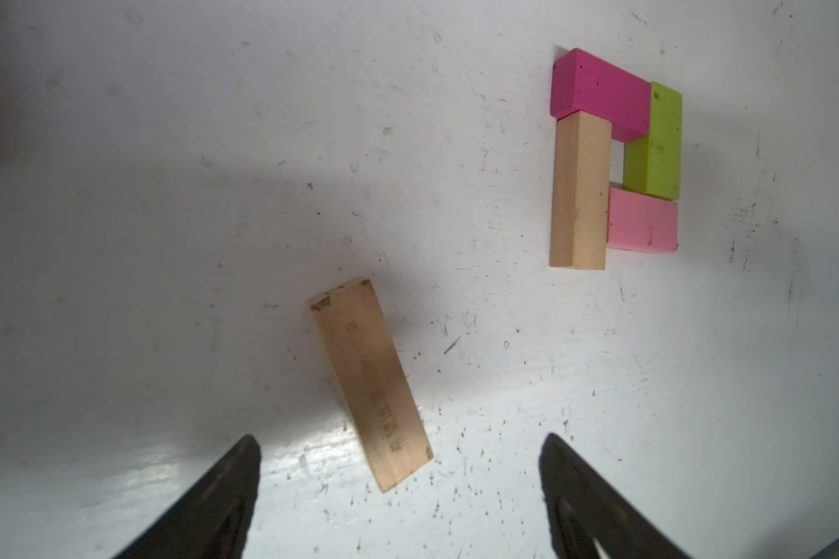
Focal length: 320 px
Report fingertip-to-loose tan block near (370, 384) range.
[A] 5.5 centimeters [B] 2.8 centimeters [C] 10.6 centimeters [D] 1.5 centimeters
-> B
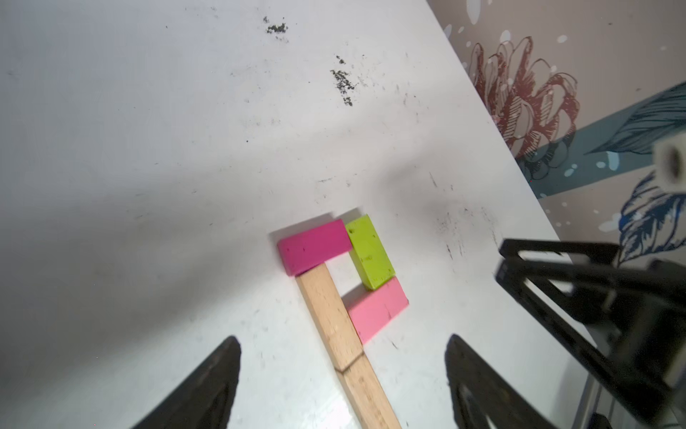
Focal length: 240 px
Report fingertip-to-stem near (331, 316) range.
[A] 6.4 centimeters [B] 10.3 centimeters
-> B
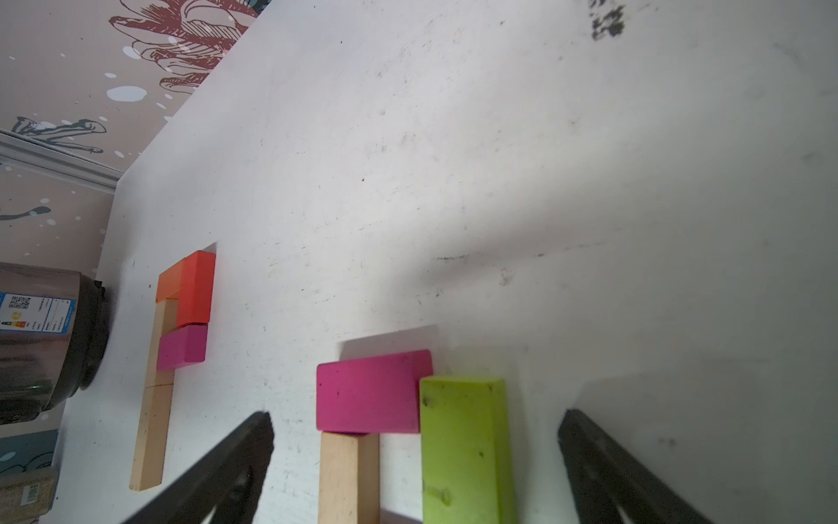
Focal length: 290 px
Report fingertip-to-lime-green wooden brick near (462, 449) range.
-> 2.0 centimeters.
